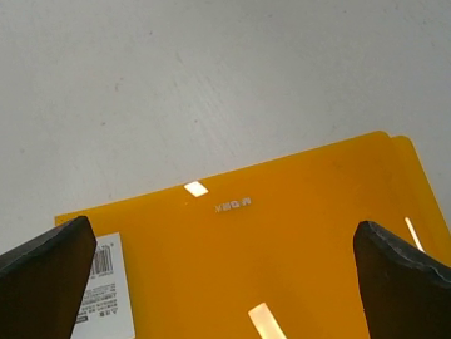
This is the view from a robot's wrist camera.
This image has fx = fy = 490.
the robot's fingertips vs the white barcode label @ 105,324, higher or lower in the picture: higher
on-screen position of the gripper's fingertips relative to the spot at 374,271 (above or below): above
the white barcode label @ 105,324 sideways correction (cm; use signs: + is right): -7.8
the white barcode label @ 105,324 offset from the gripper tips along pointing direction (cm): 3.7
